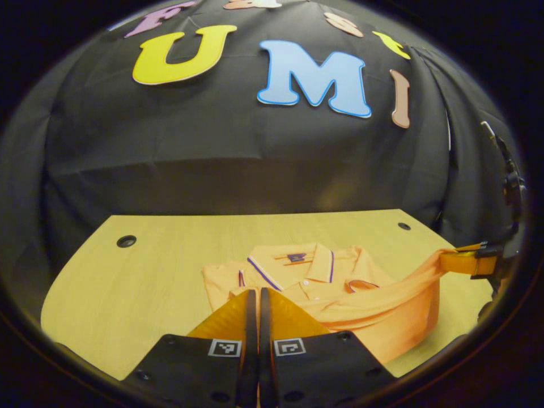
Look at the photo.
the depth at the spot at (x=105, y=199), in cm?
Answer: It's 41.7 cm away.
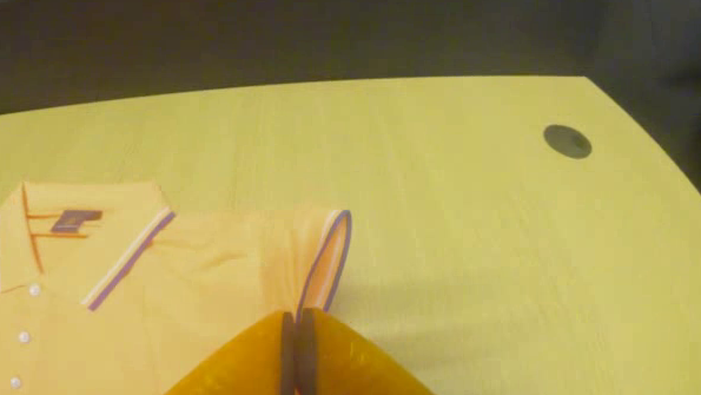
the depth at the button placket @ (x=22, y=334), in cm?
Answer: It's 16.7 cm away.
